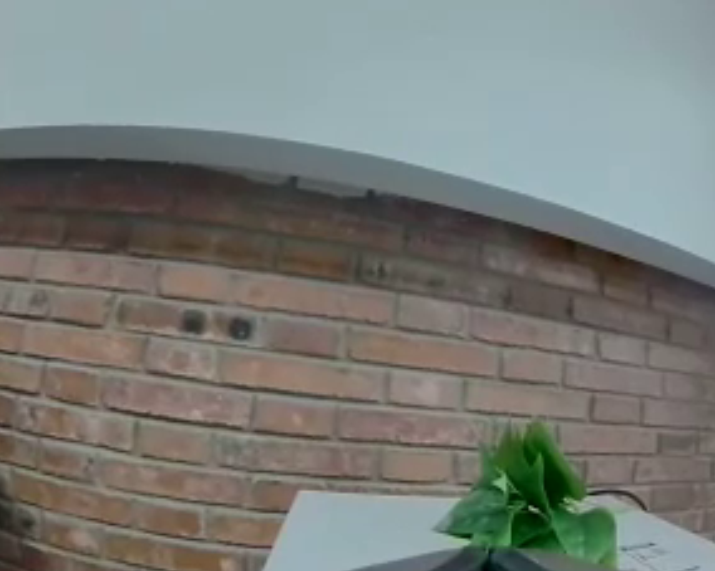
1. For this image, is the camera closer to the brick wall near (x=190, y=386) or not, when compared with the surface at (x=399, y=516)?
no
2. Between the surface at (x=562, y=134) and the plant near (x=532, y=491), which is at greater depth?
Looks like the surface at (x=562, y=134).
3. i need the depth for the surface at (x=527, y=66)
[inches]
Somewhere near 20.9 in.
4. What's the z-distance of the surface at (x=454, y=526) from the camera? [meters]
Maybe 0.285 m.
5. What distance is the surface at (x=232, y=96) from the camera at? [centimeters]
Approximately 50.1 cm.
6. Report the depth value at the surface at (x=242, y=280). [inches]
The camera is 23.0 in from the surface at (x=242, y=280).
